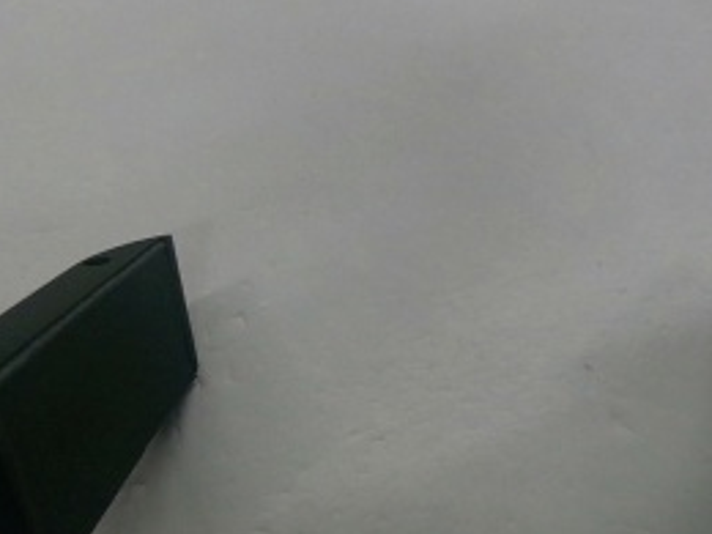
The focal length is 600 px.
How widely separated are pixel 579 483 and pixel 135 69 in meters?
0.14

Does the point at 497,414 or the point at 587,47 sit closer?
the point at 497,414

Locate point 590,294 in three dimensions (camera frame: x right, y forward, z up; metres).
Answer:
(0.053, 0.129, -0.006)

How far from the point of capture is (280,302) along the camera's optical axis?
0.448 feet

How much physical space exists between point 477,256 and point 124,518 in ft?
0.30

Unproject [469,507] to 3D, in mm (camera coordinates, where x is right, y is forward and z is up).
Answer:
(24, 121, -50)

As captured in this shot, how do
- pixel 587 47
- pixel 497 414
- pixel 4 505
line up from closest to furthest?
pixel 4 505 < pixel 497 414 < pixel 587 47

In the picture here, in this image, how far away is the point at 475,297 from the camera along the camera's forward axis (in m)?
0.13

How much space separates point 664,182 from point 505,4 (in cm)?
6.2

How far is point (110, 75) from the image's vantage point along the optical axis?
0.514 feet

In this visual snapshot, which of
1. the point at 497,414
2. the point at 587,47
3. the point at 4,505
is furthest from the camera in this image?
the point at 587,47

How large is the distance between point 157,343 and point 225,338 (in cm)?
4.1

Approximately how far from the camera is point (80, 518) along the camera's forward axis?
0.08 m

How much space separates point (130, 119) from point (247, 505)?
95mm

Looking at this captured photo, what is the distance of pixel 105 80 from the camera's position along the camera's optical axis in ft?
0.51

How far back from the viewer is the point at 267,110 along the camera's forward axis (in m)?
0.15

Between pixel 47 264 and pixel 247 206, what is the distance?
4.6cm

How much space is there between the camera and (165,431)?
0.433 feet

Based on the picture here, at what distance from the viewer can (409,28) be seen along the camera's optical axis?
15.2cm

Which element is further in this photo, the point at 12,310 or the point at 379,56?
the point at 379,56

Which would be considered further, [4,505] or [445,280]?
[445,280]

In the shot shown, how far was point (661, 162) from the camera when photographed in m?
0.14

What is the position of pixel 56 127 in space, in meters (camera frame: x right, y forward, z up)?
(-0.071, 0.154, 0.034)
